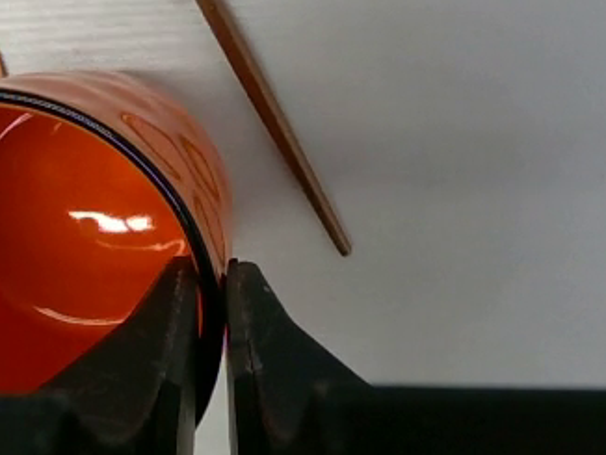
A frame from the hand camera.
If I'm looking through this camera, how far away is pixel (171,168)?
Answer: Its depth is about 5.7 in.
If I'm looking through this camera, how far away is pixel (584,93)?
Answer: Its depth is about 9.3 in.
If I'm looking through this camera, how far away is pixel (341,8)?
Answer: Its depth is about 8.9 in.
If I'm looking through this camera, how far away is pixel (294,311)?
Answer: Its depth is about 9.8 in.
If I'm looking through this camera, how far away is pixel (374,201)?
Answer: Its depth is about 9.5 in.
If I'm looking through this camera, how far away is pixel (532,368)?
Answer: Its depth is about 10.2 in.
